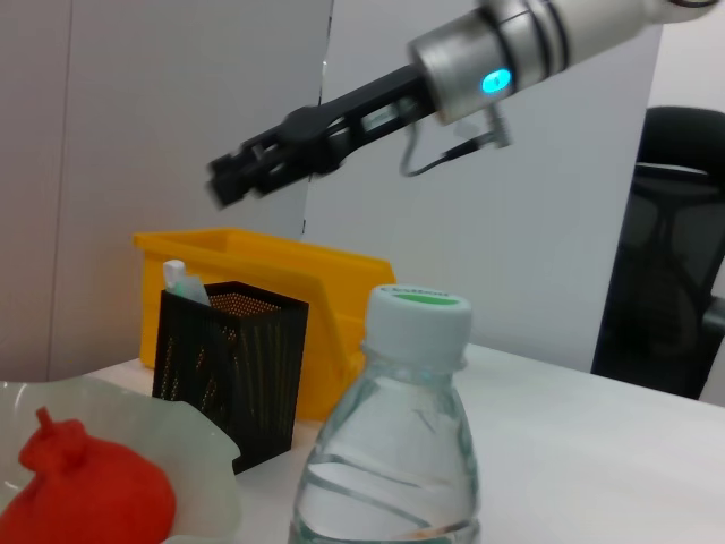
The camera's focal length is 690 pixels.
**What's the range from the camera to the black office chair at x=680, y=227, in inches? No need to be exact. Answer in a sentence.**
From the lens, the black office chair at x=680, y=227 is about 85 inches away.

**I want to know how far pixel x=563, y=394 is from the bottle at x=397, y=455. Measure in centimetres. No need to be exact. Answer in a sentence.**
In the real scene, pixel x=563, y=394 and the bottle at x=397, y=455 are separated by 56 centimetres, point to point.

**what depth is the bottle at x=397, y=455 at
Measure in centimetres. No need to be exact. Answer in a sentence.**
The distance from the camera to the bottle at x=397, y=455 is 20 centimetres.

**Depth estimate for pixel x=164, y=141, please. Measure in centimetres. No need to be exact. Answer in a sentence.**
Pixel x=164, y=141 is at a depth of 67 centimetres.

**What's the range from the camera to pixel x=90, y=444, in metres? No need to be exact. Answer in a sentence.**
Relative to the camera, pixel x=90, y=444 sits at a depth of 0.34 metres.

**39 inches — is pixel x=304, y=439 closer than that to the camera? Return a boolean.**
True

